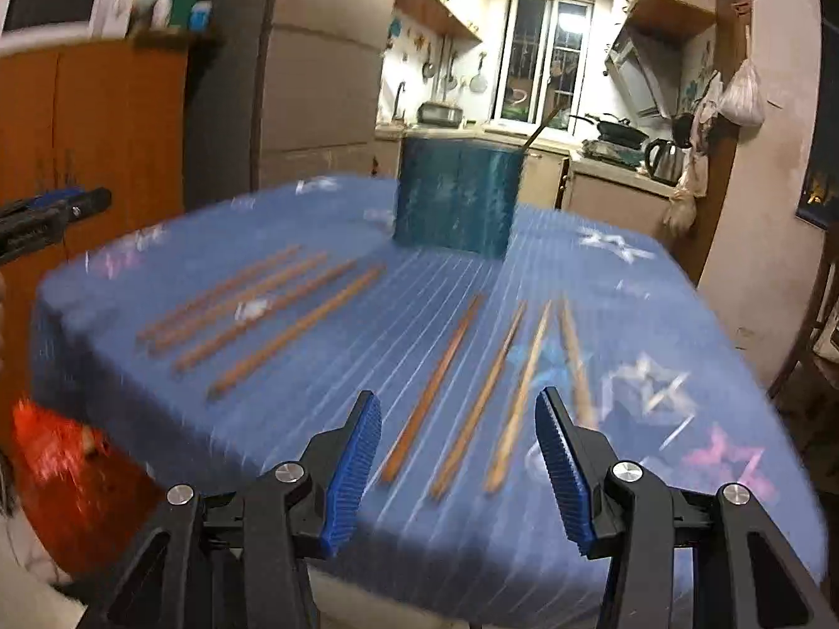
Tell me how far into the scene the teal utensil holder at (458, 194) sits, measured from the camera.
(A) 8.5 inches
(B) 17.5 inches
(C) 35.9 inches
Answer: B
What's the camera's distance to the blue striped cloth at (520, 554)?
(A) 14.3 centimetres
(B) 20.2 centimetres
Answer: A
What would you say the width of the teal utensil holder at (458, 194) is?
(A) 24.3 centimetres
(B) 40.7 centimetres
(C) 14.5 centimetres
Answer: C
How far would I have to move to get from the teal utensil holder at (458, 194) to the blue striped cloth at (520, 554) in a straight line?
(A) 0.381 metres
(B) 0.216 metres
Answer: A
